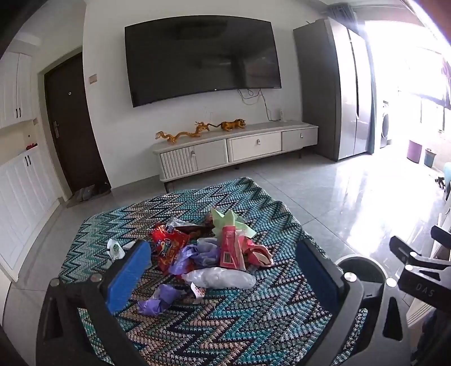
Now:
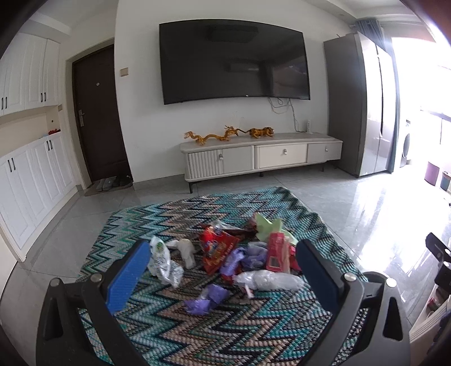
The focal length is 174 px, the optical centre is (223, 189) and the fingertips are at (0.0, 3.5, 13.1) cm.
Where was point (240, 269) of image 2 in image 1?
[192, 267]
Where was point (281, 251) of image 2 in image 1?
[234, 246]
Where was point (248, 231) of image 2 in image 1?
[204, 226]
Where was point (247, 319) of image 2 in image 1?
[201, 320]
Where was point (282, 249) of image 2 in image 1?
[234, 244]
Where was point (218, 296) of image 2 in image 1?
[167, 296]
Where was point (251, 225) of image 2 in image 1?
[207, 220]
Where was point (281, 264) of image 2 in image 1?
[235, 259]
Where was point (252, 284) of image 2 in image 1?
[202, 282]
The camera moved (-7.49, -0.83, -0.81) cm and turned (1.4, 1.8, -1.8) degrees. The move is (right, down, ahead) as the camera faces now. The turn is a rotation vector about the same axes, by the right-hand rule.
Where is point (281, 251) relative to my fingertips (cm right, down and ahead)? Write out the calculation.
In image 1: (234, 246)
Lens distortion: too large to triangulate
Depth: about 26.6 cm
Right of the camera: about 9.7 cm
Down from the camera: about 10.4 cm
From the fingertips = (right, down, depth) - fingertips = (9.7, 10.4, 26.6) - (0.0, 3.5, 13.1) = (9.7, 6.9, 13.5) cm
Between the fingers? no
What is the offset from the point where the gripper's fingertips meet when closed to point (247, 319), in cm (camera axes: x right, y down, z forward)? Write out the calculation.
In image 1: (201, 320)
Lens distortion: too large to triangulate
Depth: about 20.1 cm
Right of the camera: about 3.6 cm
Down from the camera: about 19.2 cm
From the fingertips = (right, down, depth) - fingertips = (3.6, 19.2, 20.1) - (0.0, 3.5, 13.1) = (3.6, 15.7, 7.0) cm
Between the fingers? no
